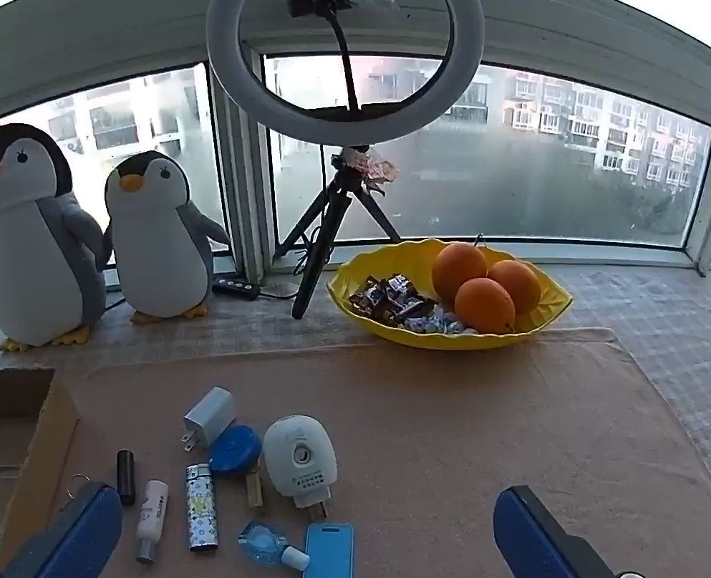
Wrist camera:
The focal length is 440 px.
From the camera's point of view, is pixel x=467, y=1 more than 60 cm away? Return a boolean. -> False
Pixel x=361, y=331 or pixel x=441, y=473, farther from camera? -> Pixel x=361, y=331
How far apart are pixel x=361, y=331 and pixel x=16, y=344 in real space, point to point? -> Around 47.5 cm
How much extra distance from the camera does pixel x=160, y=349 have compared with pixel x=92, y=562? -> Around 41.4 cm
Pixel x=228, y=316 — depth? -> Around 54.8 cm
